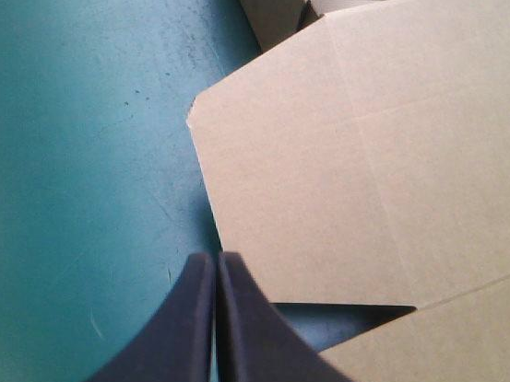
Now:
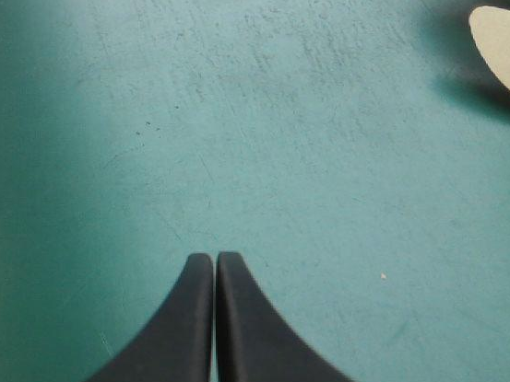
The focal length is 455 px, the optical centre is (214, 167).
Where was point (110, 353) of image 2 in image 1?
[101, 334]
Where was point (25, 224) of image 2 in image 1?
[12, 202]
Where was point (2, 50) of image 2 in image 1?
out of view
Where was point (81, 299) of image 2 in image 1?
[71, 280]
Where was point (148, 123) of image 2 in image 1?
[137, 92]
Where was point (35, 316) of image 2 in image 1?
[26, 296]
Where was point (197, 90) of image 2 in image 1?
[189, 55]
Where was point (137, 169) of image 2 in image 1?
[126, 143]
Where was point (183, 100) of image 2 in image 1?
[175, 66]
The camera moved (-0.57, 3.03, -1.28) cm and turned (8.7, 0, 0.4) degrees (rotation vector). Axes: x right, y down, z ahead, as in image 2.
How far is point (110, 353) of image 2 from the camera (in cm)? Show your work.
Match in image 1: (101, 334)
Lens distortion: small
With the camera's turn undone = (101, 334) rotated by (-8.7, 0, -0.4) degrees = (94, 419)
Shift in y = 419 - 353 = 66 px
Pixels from centre = 419 - 167 = 252 px
Depth = (focal length * move down - pixels from centre * move ahead) / shift = (455 * 3.03 - 252 * (-1.28)) / 66 = (1378.65 - (-322.56)) / 66 = 1701.21 / 66 = 25.8 cm
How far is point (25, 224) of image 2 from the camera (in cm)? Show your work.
Match in image 1: (12, 202)
Lens distortion: small
With the camera's turn undone = (12, 202) rotated by (-8.7, 0, -0.4) degrees = (8, 274)
Shift in y = 274 - 224 = 50 px
Pixels from centre = 274 - 167 = 107 px
Depth = (focal length * move down - pixels from centre * move ahead) / shift = (455 * 3.03 - 107 * (-1.28)) / 50 = (1378.65 - (-136.96)) / 50 = 1515.61 / 50 = 30.3 cm
